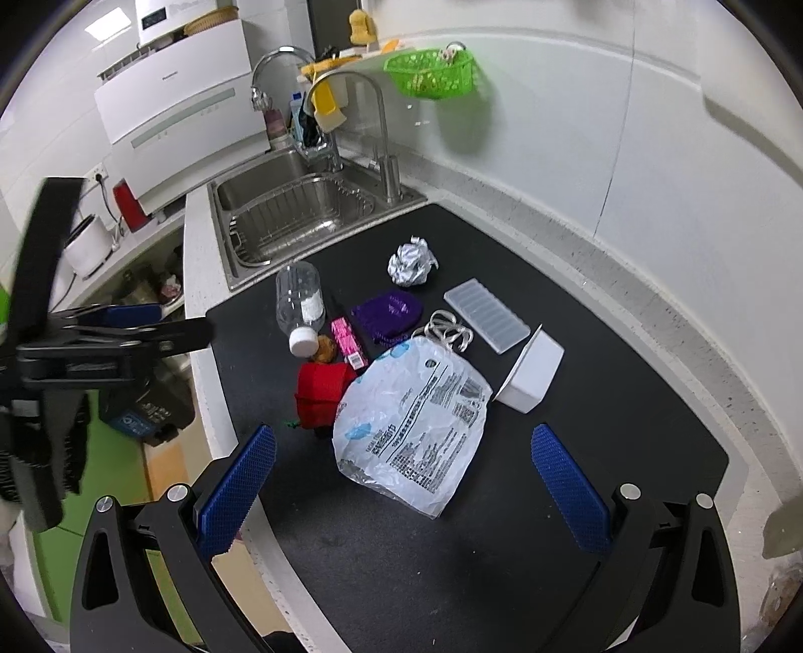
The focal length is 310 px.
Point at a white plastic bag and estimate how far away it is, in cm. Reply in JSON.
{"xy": [411, 420], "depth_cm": 23.1}
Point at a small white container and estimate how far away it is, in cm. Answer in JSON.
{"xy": [525, 386], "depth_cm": 26.0}
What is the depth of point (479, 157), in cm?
45.6
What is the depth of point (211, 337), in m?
0.160
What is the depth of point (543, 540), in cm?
21.1
